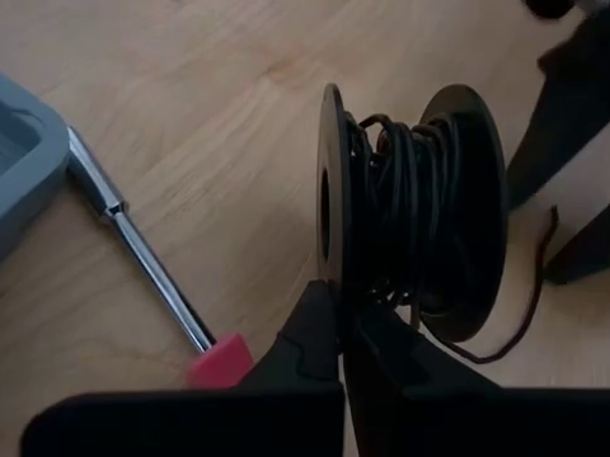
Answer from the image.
the surface at (x=281, y=197) → the black spool at (x=404, y=210) length (millimeters): 69
true distance the surface at (x=228, y=71) to the surface at (x=313, y=347) (millimeters): 135
the surface at (x=149, y=114) depth from viewpoint (millimeters): 150
